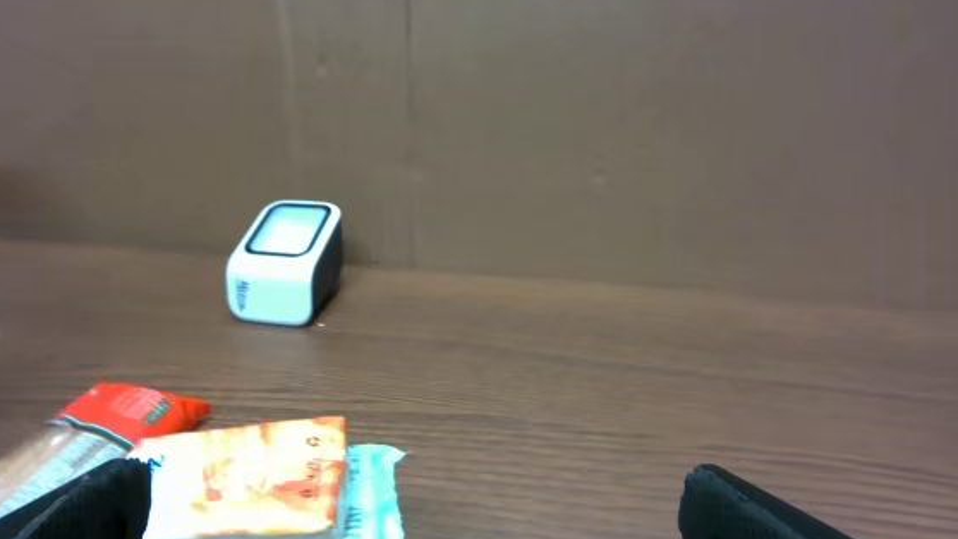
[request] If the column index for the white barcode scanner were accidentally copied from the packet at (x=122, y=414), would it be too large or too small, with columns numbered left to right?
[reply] Too small
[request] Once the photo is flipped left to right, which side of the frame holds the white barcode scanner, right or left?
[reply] Right
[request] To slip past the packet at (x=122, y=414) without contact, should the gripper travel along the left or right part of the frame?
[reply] Right
